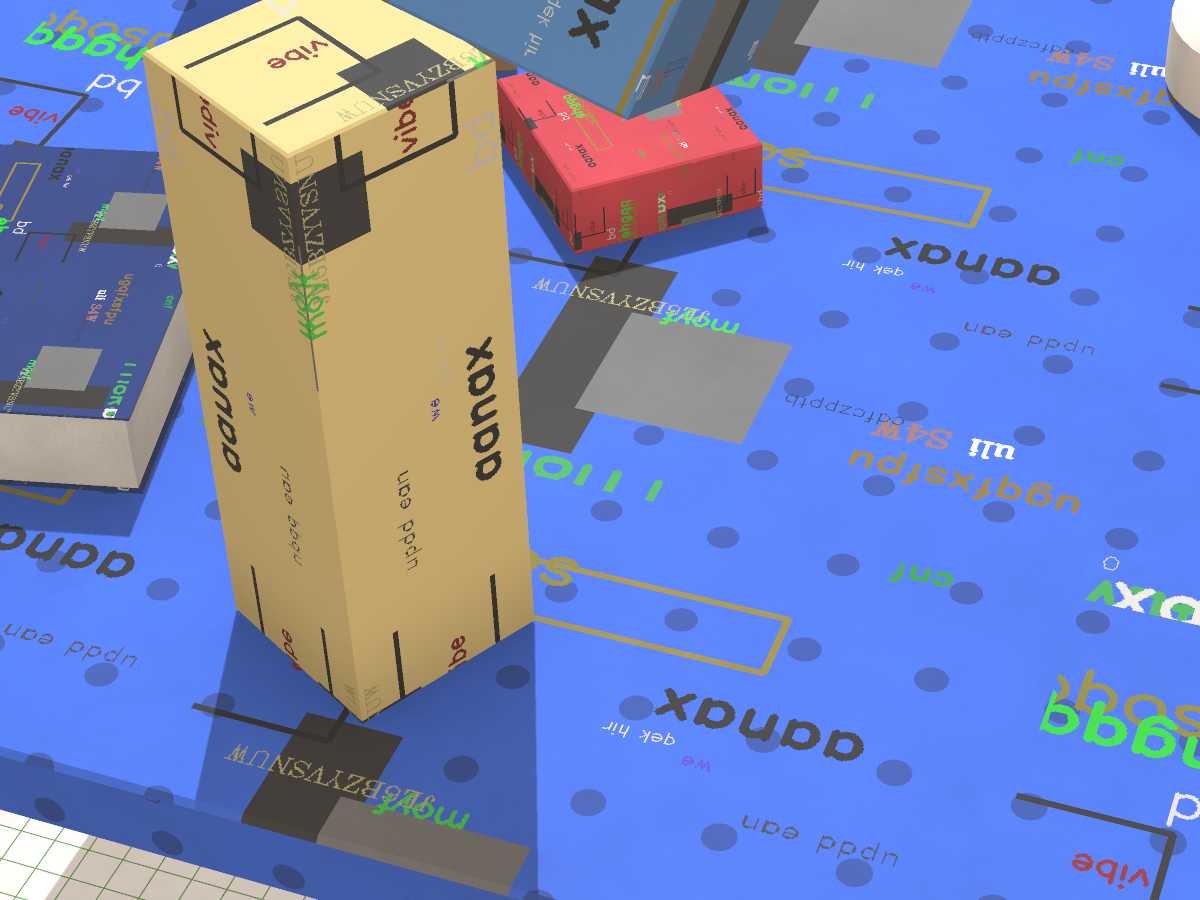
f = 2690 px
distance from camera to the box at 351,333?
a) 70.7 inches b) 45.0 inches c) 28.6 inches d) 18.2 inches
c
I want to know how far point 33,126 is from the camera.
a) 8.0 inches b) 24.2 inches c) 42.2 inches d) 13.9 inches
c
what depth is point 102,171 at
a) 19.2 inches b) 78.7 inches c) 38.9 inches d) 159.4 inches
c
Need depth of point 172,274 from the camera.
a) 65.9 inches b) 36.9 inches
b
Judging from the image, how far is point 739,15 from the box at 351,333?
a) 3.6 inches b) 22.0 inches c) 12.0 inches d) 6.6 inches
d
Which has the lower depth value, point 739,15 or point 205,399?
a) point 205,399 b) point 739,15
b
